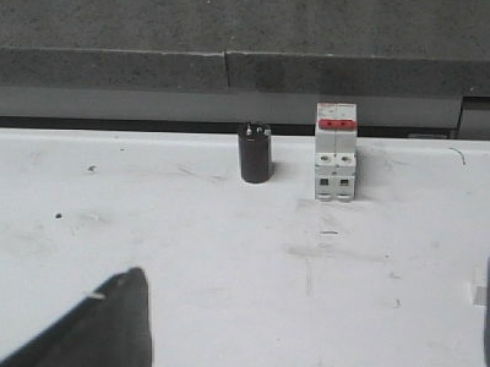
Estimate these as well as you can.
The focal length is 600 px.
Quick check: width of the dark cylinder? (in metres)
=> 0.027
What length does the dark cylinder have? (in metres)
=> 0.057
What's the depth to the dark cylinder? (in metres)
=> 0.533
